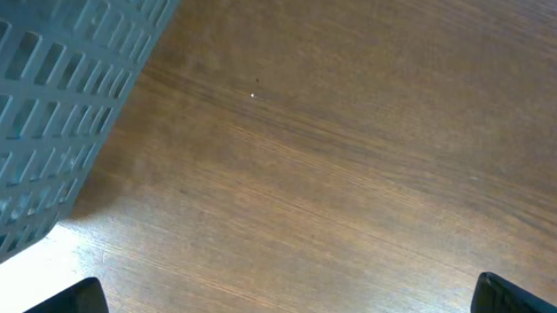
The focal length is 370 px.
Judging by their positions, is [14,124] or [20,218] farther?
[20,218]

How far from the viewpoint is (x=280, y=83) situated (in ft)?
1.23

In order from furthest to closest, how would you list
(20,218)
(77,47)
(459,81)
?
(459,81) → (20,218) → (77,47)

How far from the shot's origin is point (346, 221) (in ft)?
1.24

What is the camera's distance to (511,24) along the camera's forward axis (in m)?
0.36

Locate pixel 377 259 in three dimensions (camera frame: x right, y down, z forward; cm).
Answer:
(10.2, 10.6, 37.7)

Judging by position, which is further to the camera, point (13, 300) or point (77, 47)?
point (13, 300)

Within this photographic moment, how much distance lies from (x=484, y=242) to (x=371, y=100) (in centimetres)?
18.7

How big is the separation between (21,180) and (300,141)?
0.23 m

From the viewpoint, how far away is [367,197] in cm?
37.6

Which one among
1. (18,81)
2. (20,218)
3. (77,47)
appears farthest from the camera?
(20,218)

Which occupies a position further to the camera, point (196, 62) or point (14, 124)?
point (196, 62)

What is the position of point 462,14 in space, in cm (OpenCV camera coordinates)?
(18.4, -14.2, 36.6)

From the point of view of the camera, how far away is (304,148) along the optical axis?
377 millimetres

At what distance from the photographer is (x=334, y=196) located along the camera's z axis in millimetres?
377

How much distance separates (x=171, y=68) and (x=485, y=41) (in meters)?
0.32

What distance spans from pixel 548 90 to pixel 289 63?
0.864 feet

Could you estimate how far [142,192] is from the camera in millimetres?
386

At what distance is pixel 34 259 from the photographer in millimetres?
393

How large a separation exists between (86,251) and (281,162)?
22.3 cm

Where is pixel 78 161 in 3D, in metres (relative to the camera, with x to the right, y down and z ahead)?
(-0.181, 0.004, 0.343)

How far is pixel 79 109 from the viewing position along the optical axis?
29.3cm

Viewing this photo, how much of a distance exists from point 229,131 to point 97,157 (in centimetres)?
13.8
